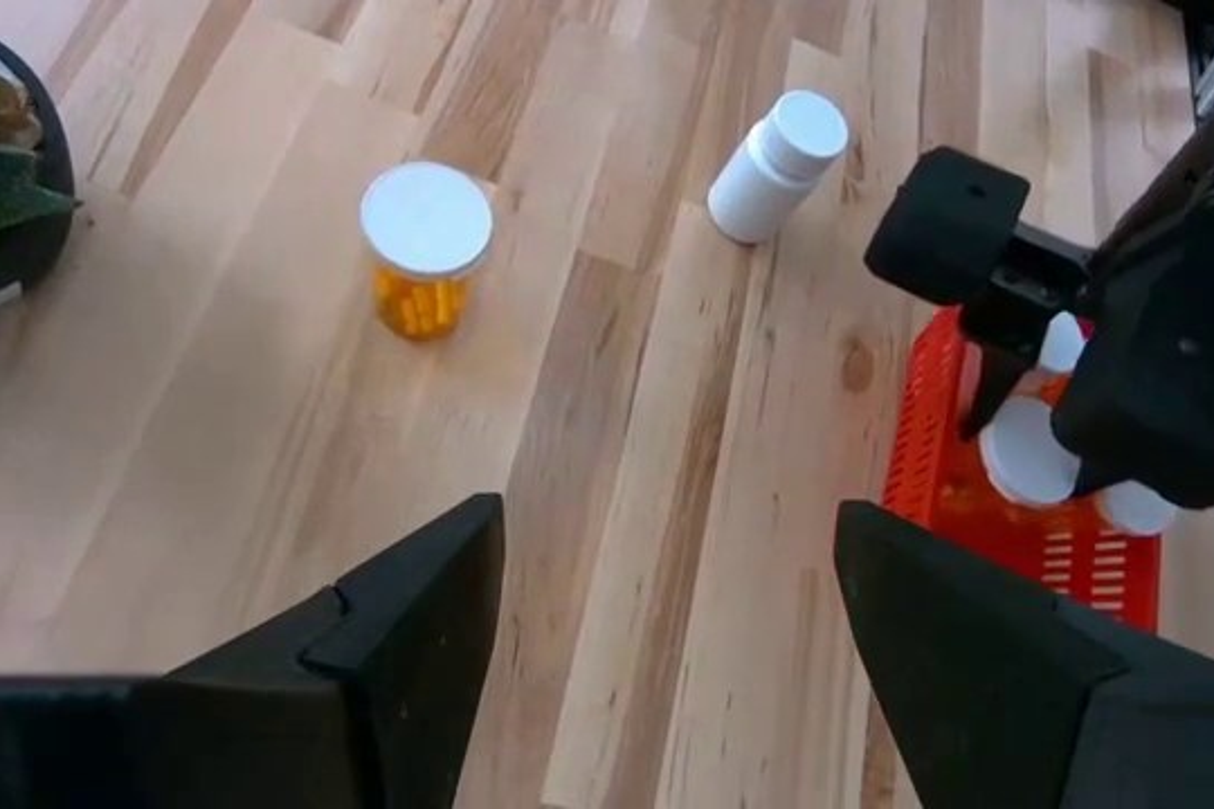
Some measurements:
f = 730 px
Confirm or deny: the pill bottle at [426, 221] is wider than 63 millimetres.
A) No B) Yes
A) No
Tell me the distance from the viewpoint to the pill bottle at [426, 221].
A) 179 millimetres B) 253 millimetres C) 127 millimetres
B) 253 millimetres
